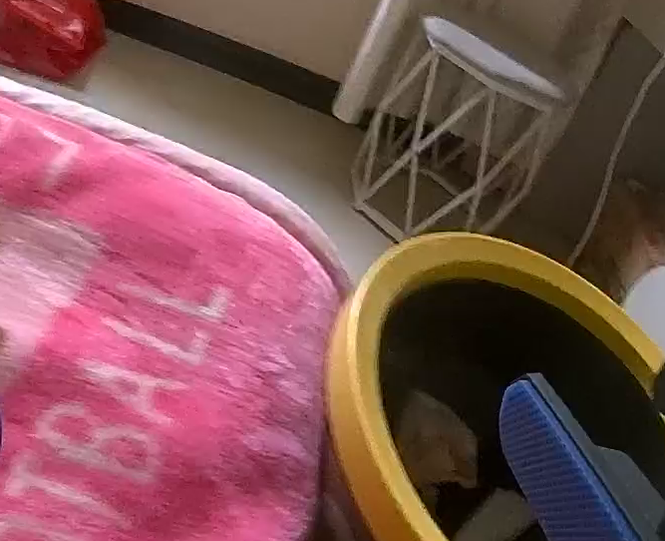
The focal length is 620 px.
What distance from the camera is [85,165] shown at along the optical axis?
0.33m

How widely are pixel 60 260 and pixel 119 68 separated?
4.187 ft

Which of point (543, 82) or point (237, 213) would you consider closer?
point (237, 213)

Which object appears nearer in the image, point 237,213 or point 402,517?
point 402,517

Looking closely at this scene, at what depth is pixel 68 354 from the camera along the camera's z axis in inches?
9.59

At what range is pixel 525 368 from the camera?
42.6cm

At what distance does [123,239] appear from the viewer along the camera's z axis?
1.008 ft

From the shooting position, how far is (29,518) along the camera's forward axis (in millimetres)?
189

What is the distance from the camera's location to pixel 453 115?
1.10 m

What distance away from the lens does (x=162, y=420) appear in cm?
24.4

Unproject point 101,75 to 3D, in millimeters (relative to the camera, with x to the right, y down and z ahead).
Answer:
(-552, -470, 1355)

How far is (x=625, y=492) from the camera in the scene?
0.08 metres

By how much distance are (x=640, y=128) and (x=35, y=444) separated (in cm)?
148.9

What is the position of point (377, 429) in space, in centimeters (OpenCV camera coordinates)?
(1.9, 6.5, 24.5)

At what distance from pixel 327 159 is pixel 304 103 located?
9.39 inches

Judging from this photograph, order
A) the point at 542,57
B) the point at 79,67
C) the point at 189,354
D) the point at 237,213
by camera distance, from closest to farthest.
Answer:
1. the point at 189,354
2. the point at 237,213
3. the point at 542,57
4. the point at 79,67

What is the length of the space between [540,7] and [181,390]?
4.255ft

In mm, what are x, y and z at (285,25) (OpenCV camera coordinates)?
(-107, -614, 1458)

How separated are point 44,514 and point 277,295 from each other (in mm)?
174

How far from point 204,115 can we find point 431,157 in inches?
22.53

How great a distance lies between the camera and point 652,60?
125.9cm

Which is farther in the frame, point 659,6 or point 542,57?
point 542,57

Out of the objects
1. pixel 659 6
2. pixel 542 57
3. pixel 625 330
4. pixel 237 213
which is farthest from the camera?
pixel 542 57
